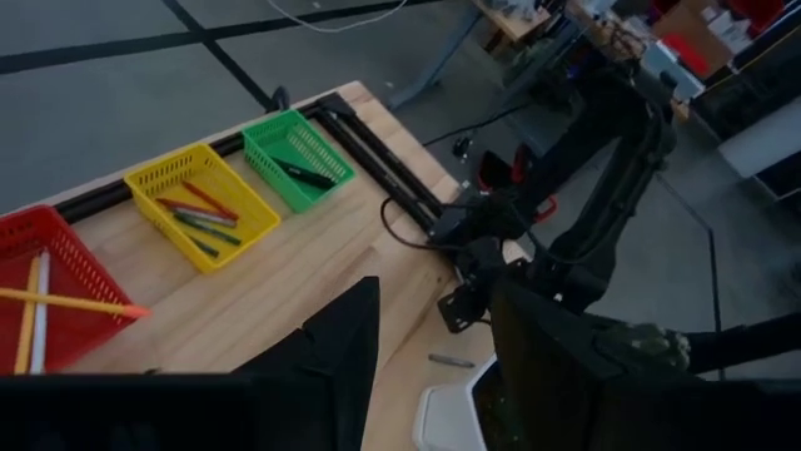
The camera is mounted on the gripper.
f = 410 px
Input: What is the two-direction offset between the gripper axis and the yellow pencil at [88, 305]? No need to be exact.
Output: Shift 31cm left and 14cm down.
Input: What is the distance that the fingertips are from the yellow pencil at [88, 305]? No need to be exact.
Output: 41cm, roughly.
